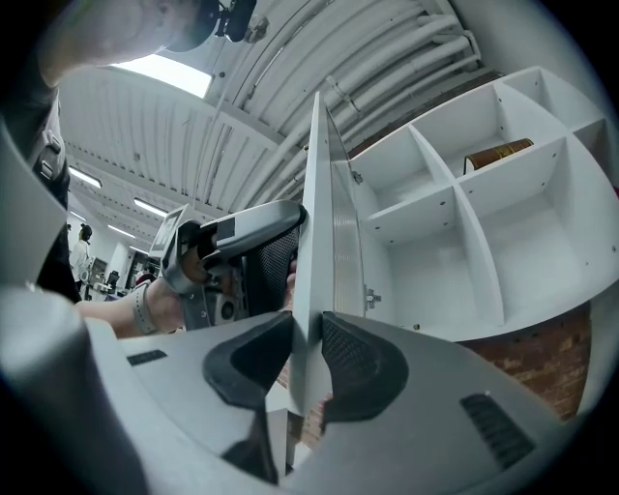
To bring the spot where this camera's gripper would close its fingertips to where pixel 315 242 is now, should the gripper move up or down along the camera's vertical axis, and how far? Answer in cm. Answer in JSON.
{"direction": "up", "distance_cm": 5.4}

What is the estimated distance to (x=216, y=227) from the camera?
0.401 ft

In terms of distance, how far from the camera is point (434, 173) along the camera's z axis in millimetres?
387

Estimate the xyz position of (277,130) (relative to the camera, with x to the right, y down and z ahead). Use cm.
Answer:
(-32.3, -117.9, 127.6)

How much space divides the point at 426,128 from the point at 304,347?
71.1 cm

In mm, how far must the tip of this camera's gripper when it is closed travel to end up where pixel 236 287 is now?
82

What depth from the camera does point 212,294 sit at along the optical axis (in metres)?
0.119

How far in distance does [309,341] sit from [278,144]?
157.4 cm

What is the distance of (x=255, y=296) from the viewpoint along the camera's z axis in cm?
15.0

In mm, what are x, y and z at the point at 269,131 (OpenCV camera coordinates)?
(-383, -1100, 1210)

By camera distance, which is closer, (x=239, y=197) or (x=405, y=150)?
(x=405, y=150)

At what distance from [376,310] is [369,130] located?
128.8 centimetres

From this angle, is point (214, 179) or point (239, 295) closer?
point (239, 295)

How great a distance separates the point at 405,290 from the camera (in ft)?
1.494

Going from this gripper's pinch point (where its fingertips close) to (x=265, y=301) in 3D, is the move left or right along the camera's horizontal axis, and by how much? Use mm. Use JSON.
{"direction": "left", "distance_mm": 39}

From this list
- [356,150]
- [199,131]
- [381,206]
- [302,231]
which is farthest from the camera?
[199,131]

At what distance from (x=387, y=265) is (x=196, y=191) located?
114.43 inches

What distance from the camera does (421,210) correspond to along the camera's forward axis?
336 mm

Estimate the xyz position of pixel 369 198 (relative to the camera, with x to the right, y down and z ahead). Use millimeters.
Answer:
(262, -191, 580)

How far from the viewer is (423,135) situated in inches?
15.23

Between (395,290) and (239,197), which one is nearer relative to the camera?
(395,290)

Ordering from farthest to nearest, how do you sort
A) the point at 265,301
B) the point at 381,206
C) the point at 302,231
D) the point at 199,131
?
the point at 199,131, the point at 381,206, the point at 265,301, the point at 302,231

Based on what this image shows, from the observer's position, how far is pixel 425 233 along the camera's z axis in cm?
43.3

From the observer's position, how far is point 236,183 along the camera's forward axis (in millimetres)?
1974

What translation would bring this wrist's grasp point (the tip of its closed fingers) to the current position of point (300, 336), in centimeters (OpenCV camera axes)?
(0.1, 2.1, -0.3)

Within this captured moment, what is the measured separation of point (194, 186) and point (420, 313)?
9.949 feet

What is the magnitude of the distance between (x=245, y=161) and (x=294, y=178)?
31.20 inches
